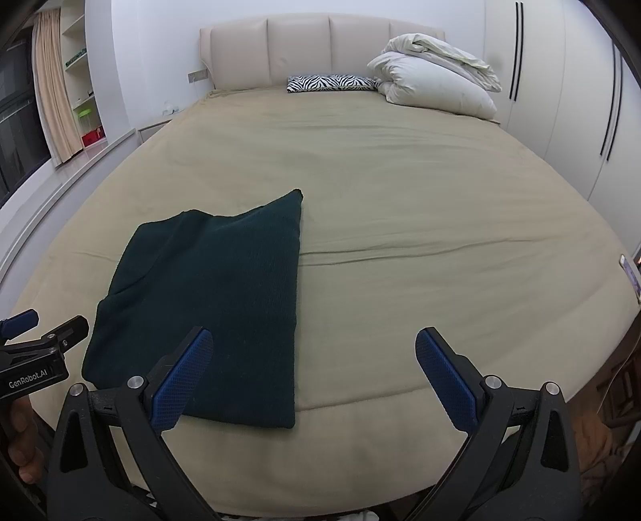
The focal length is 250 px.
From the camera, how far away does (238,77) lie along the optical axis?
133.9cm

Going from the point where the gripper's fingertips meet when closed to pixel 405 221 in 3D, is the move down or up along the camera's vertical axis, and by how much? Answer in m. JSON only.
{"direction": "up", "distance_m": 0.096}

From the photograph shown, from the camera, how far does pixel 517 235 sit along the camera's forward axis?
12.77 inches

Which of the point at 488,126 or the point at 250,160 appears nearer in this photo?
the point at 250,160

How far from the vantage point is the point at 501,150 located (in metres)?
0.62

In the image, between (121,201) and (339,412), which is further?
(121,201)

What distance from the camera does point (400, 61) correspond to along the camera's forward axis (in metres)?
0.81

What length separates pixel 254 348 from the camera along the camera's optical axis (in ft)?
0.70

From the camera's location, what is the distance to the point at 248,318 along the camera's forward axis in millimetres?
234

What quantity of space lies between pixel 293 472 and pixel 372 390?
100mm

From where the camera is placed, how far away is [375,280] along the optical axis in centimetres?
27.4

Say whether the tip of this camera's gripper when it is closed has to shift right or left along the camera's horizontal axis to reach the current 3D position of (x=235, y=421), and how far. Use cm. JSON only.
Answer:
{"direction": "left", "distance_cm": 7.2}

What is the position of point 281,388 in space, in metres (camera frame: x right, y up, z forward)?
(-0.032, -0.107, 0.191)

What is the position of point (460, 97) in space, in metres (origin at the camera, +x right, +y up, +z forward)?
(0.672, 0.780, 0.836)

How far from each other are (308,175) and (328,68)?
1.47 metres

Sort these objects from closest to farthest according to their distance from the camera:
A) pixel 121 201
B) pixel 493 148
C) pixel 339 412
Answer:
pixel 339 412 < pixel 121 201 < pixel 493 148

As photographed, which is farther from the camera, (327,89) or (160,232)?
(327,89)

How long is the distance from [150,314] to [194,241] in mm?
118

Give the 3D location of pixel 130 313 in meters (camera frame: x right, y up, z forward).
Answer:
(-0.227, -0.060, 0.230)

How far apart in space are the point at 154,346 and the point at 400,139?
0.68 metres

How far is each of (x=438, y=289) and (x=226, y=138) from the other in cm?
68.3

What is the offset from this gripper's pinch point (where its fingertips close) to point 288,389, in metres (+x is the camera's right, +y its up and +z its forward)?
(-0.027, -0.072, 0.062)

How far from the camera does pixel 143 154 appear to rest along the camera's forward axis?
64.2 cm

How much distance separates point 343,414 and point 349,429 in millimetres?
14

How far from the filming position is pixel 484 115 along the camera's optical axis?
912 millimetres

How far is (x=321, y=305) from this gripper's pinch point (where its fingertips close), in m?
0.13

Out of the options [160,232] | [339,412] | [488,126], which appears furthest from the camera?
[488,126]
